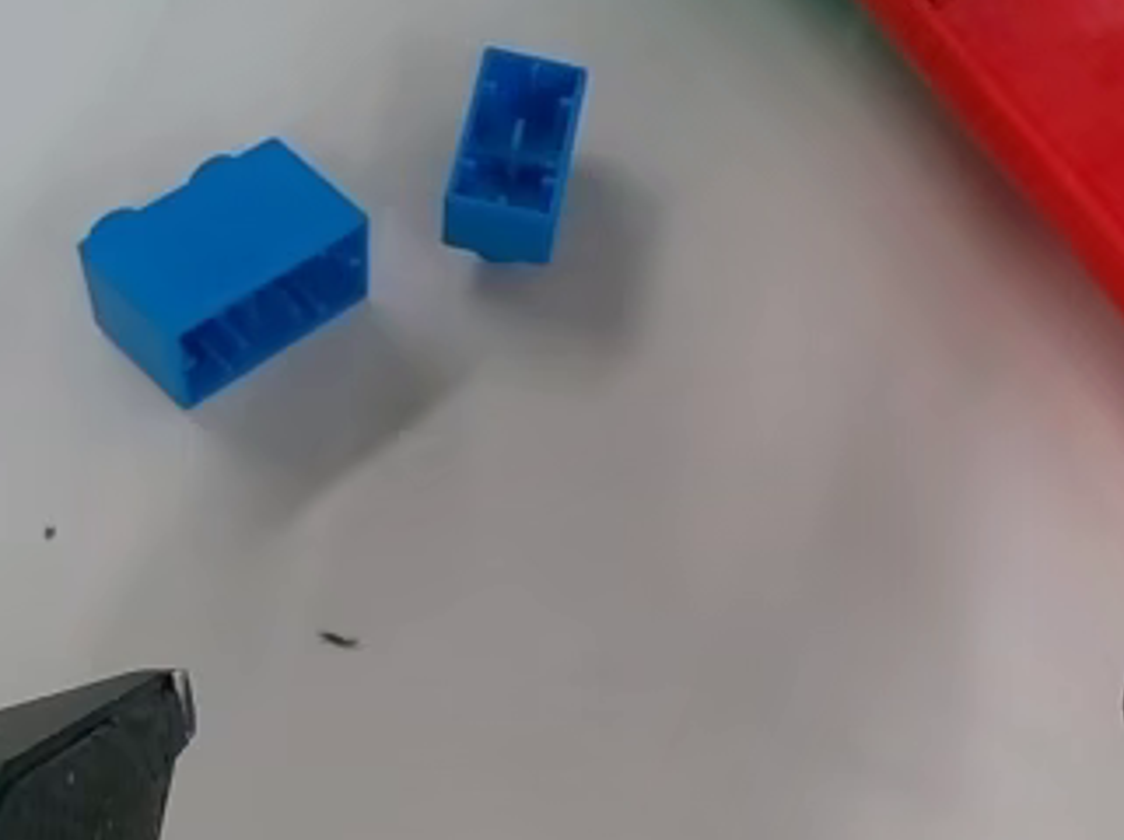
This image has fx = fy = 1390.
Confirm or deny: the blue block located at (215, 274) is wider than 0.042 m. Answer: nope
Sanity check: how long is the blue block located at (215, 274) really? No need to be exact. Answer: 0.04 m
